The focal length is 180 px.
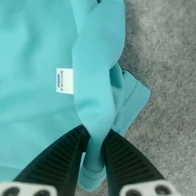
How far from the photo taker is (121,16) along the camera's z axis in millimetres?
127

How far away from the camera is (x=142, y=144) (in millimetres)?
180

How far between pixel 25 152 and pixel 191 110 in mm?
155

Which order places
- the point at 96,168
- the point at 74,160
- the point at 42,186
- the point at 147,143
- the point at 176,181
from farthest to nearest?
the point at 176,181 > the point at 147,143 > the point at 96,168 > the point at 74,160 > the point at 42,186

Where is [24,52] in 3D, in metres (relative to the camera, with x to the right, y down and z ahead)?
(-0.051, -0.031, 0.130)

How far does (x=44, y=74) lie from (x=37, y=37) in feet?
0.08

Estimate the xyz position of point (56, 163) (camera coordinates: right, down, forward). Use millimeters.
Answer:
(-21, 33, 93)

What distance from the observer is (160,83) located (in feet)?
0.54

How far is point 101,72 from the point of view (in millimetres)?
115

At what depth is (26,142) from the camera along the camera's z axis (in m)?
0.14

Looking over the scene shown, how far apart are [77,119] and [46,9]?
8.1cm

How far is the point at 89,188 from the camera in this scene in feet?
0.45

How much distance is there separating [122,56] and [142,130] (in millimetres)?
73

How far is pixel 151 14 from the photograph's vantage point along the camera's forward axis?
0.481 feet

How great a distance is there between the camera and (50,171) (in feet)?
0.29

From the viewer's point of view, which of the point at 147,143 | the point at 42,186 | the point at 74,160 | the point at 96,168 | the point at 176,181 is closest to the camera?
the point at 42,186

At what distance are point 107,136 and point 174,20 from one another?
111 mm

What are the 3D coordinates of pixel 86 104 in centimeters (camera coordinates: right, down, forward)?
(-0.7, 0.4, 11.8)

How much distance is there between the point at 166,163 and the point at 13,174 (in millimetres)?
146

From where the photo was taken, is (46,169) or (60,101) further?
(60,101)

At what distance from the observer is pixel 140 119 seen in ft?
0.56

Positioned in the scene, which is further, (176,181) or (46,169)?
(176,181)

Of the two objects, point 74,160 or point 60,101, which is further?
point 60,101
